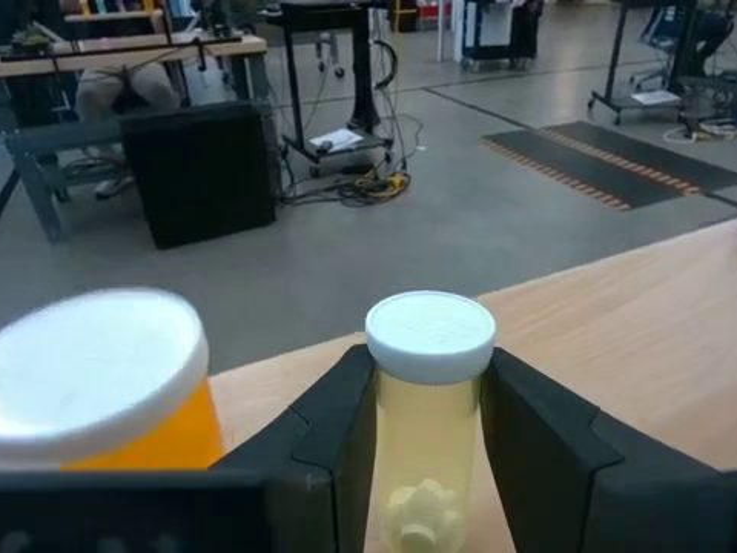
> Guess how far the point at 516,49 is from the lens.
5.3 metres
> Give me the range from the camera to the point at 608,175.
2.8 metres
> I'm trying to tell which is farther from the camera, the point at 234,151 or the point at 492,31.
the point at 492,31
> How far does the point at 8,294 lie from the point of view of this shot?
2.1 metres
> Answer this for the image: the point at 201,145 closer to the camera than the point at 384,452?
nope
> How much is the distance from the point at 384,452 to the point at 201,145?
2.4 metres
